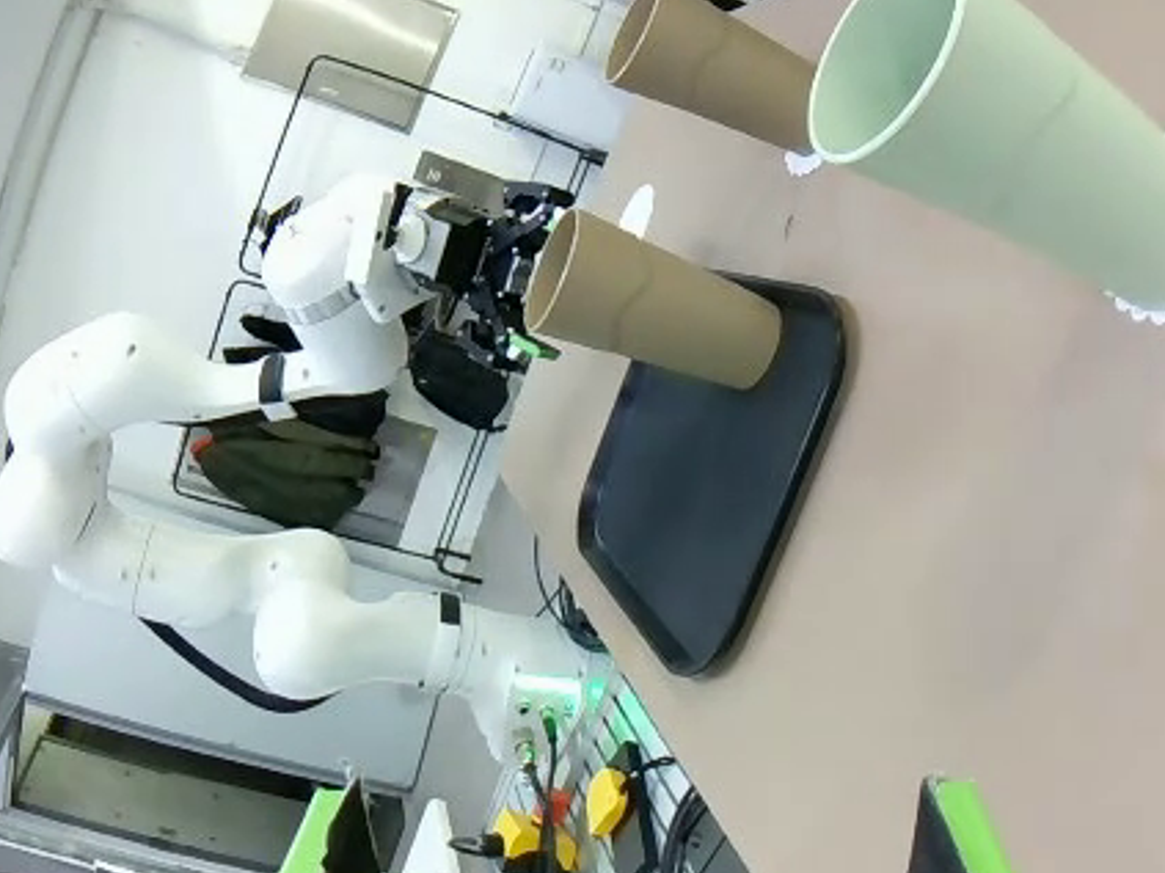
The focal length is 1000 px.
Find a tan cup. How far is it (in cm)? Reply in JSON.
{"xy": [604, 290], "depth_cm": 60.3}
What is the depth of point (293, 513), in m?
4.210
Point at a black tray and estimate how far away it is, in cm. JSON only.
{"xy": [703, 466], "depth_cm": 71.5}
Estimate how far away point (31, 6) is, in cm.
291.2
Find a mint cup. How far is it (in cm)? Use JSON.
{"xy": [948, 95], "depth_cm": 27.4}
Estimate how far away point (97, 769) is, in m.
4.901
